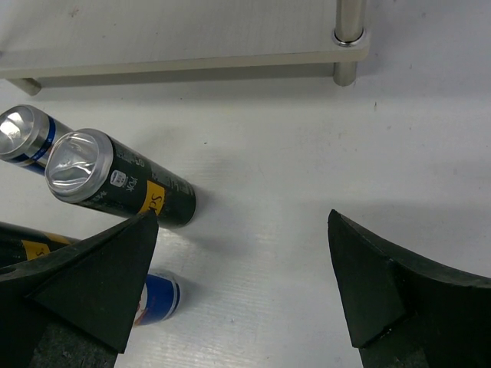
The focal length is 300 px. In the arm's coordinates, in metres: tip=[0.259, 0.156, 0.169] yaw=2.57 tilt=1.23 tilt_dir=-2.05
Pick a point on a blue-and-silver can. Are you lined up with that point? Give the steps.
Blue-and-silver can: at (29, 132)
Going straight down, the gripper lands at: (289, 254)
Offset right in the image ≈ -0.189 m
Offset up in the image ≈ 0.088 m
Image right, in the arm's axes = (cos(yaw), sin(yaw)) = (cos(2.57), sin(2.57)) = (-0.841, 0.541)
Image up, in the arm's axes = (-sin(yaw), cos(yaw)) = (-0.541, -0.841)
Move = offset right * image right + offset up * image up = -0.189 * (-0.841, 0.541) + 0.088 * (-0.541, -0.841) = (0.111, -0.176) m
Target = tip + move = (0.259, 0.156) + (0.111, -0.176) = (0.370, -0.020) m
Distance to move = sqrt(0.111^2 + (-0.176)^2) = 0.208 m
Lined up (within 0.02 m)? 0.208 >= 0.02, so no
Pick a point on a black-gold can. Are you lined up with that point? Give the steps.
Black-gold can: at (94, 172)
Going straight down, the gripper lands at: (289, 254)
Offset right in the image ≈ -0.106 m
Offset up in the image ≈ 0.040 m
Image right, in the arm's axes = (cos(yaw), sin(yaw)) = (cos(2.57), sin(2.57)) = (-0.841, 0.541)
Image up, in the arm's axes = (-sin(yaw), cos(yaw)) = (-0.541, -0.841)
Move = offset right * image right + offset up * image up = -0.106 * (-0.841, 0.541) + 0.040 * (-0.541, -0.841) = (0.068, -0.091) m
Target = tip + move = (0.259, 0.156) + (0.068, -0.091) = (0.327, 0.065) m
Distance to move = sqrt(0.068^2 + (-0.091)^2) = 0.114 m
Lined up (within 0.02 m)? 0.114 >= 0.02, so no
